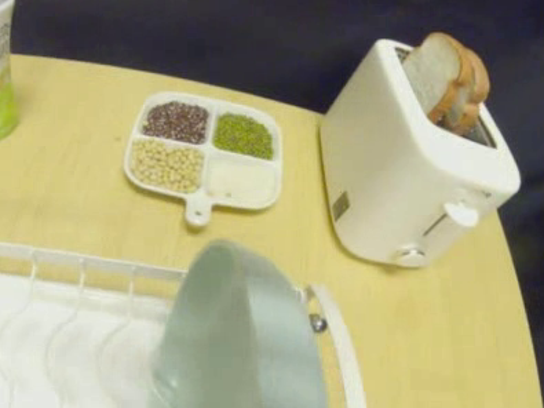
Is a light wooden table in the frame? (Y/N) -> Y
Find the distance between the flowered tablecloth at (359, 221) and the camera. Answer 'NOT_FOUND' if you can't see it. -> NOT_FOUND
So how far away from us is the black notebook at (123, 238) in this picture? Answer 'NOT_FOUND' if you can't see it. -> NOT_FOUND
